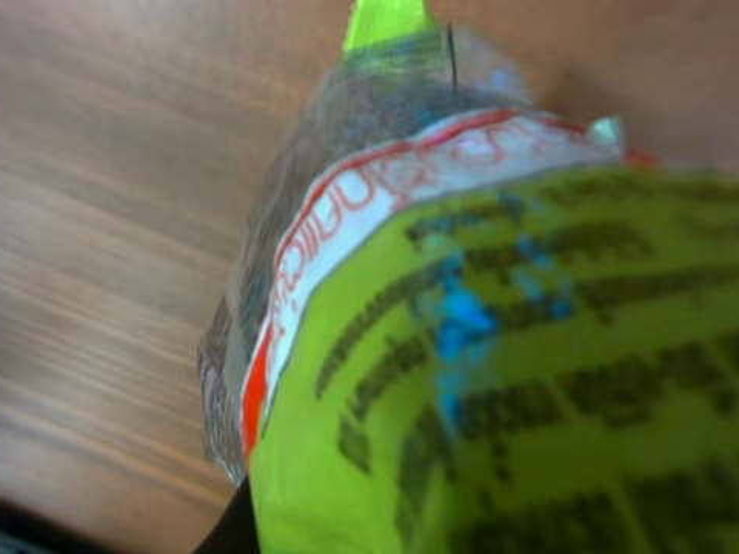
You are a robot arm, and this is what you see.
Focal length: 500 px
Could you estimate how far the spot at pixel column 43, row 417 is from the camera?
a: 23.6 inches
b: 12.4 inches
Answer:
b
Could you estimate how far the spot at pixel column 160, row 234 is from the camera?
a: 10.0 inches
b: 6.5 inches
c: 2.7 inches
d: 4.2 inches
Answer:
a
Could you estimate how far the spot at pixel column 171, row 79 is from the camera?
a: 8.8 inches
b: 2.3 inches
c: 4.5 inches
Answer:
a
Could you estimate how far the spot at pixel column 142, row 105 is from the camera?
a: 82.2 inches
b: 9.1 inches
c: 18.9 inches
d: 39.4 inches
Answer:
b
Could you estimate how far the spot at pixel column 521, row 25 is from the camera?
a: 8.1 inches
b: 13.7 inches
c: 23.1 inches
d: 39.0 inches
Answer:
a
Could you estimate how far the spot at pixel column 656, row 26 is from the camera?
a: 16.9 inches
b: 8.0 inches
Answer:
b
